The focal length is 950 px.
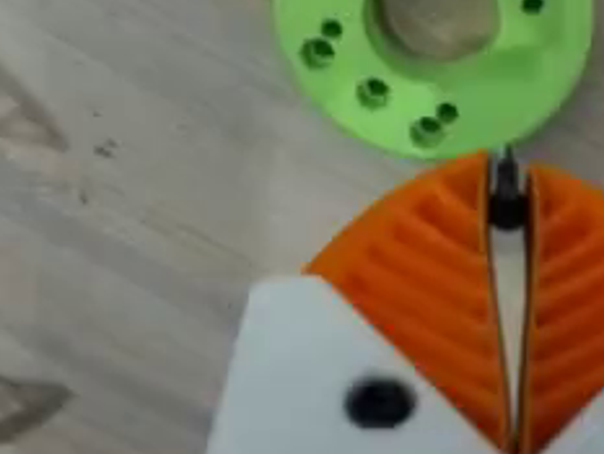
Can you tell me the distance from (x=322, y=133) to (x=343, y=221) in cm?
3.1

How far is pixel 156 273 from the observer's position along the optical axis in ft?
1.108

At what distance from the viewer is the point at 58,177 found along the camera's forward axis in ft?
1.078

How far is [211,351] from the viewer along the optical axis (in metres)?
0.348

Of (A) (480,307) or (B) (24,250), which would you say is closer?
(A) (480,307)

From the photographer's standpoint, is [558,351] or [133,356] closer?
[558,351]

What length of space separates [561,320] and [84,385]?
24.4 cm

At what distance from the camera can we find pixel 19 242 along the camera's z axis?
34.4 centimetres

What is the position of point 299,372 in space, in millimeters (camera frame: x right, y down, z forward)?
(0, 22, 150)

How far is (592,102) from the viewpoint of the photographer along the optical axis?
0.273 m

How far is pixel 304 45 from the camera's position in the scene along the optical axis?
0.885 feet

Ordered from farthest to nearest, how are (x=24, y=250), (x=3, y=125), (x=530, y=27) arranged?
(x=24, y=250) → (x=3, y=125) → (x=530, y=27)

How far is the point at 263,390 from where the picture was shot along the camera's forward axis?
0.480ft

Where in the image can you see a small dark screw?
(504, 203)

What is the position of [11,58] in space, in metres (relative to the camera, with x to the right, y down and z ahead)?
(-0.088, -0.053, 0.312)

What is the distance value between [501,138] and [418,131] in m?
0.025

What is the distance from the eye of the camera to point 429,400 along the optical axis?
0.143m

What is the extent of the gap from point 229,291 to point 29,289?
0.070 meters
